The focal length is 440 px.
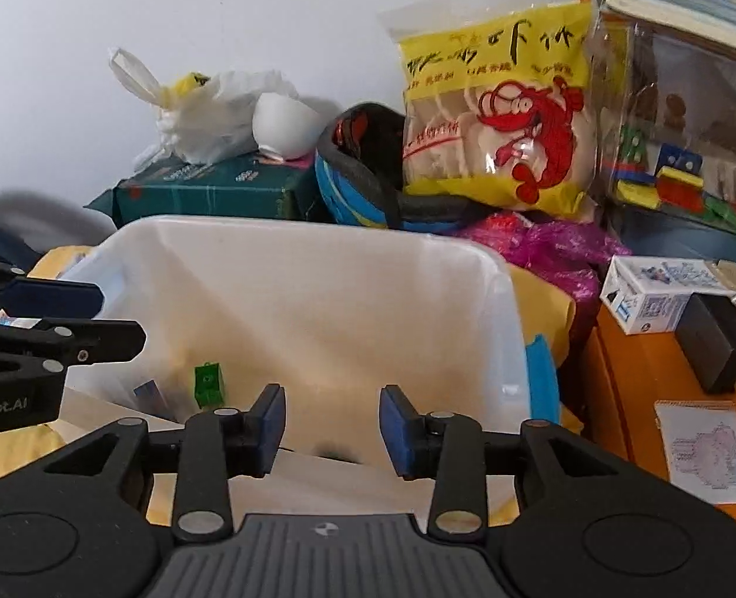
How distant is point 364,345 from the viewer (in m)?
0.324

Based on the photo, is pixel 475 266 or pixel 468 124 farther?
pixel 468 124

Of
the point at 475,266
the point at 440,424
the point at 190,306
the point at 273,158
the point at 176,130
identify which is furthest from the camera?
the point at 273,158

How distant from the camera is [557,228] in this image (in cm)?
40.2

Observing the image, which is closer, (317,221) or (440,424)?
(440,424)

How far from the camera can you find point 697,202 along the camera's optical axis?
1.019 ft

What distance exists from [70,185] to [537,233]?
0.886 meters

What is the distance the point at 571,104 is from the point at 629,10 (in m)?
0.142

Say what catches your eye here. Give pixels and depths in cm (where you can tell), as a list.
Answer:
- clear snack bag (500, 96)
- small bright green block (208, 383): 32.9 cm
- translucent white plastic bin (314, 273): 30.0 cm

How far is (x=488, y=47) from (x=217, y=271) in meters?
0.370

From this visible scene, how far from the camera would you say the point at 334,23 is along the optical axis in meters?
0.513

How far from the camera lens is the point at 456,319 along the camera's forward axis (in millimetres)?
288

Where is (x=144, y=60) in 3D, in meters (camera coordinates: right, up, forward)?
(-0.360, 0.395, 0.576)

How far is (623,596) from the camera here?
39mm

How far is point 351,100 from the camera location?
1.896ft

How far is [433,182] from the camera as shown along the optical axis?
1.502 ft

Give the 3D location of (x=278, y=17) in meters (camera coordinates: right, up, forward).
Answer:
(-0.118, 0.399, 0.518)

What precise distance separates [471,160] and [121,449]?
1.363ft
